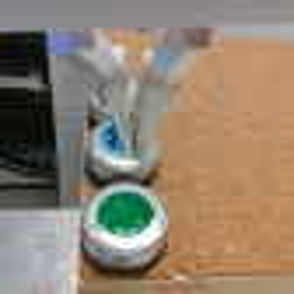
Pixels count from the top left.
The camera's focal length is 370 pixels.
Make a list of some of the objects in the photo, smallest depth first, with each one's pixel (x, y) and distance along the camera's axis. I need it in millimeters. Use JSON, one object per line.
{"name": "silver green round button", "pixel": [124, 225], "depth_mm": 276}
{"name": "black keyboard", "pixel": [26, 148], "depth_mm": 1838}

